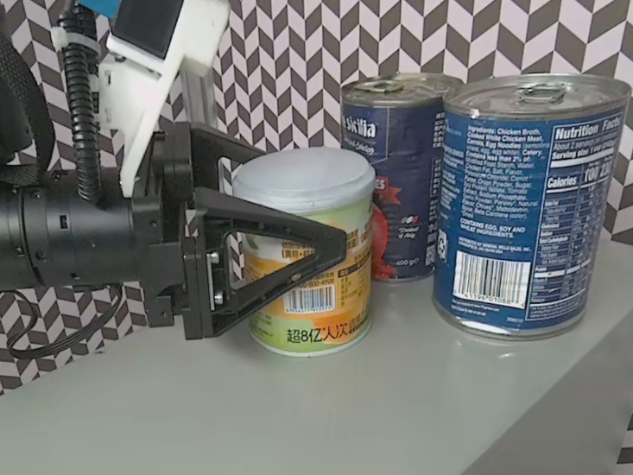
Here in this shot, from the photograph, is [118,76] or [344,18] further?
[344,18]

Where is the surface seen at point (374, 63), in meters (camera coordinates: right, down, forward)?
(0.058, -0.161, 0.654)

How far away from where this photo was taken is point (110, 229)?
0.266 m

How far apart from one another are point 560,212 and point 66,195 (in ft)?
0.765

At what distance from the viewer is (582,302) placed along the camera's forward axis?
0.325 meters

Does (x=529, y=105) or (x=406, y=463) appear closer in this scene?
(x=406, y=463)

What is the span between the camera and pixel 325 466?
0.242 metres

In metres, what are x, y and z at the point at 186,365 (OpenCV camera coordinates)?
(-0.073, 0.070, 0.314)

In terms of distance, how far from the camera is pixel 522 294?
31.3cm

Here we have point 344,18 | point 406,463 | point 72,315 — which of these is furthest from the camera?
point 72,315

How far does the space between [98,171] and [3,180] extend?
0.048 m

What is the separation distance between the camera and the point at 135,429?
266 mm

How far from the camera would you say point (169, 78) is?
253 millimetres

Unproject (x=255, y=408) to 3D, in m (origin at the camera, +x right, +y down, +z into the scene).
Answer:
(-0.030, 0.082, 0.279)

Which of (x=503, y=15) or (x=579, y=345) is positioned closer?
(x=579, y=345)

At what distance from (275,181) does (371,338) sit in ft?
0.329

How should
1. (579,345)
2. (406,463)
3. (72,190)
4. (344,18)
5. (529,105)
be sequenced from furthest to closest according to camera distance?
(344,18)
(579,345)
(529,105)
(72,190)
(406,463)

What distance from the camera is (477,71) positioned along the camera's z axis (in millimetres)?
584

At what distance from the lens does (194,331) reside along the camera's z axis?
27.3 centimetres

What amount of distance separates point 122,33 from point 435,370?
209 mm

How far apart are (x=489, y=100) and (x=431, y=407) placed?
0.472ft

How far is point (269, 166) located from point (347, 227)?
54mm

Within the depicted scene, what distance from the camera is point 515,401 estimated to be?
0.922 ft
